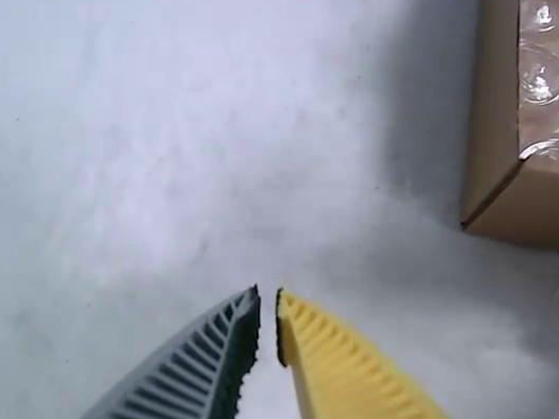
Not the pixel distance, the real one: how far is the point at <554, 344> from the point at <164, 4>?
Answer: The distance from the point at <554, 344> to the point at <164, 4> is 209 mm.
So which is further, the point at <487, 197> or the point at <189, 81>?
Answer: Of the two, the point at <487, 197> and the point at <189, 81>, the farther is the point at <189, 81>.
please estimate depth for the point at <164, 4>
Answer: The camera sees the point at <164, 4> at a depth of 214 mm.
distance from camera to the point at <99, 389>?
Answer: The depth of the point at <99, 389> is 153 mm.
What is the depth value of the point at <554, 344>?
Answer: In camera coordinates, the point at <554, 344> has a depth of 164 mm.
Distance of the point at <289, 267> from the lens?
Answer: The point at <289, 267> is at a depth of 172 mm.
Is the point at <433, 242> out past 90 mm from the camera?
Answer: yes
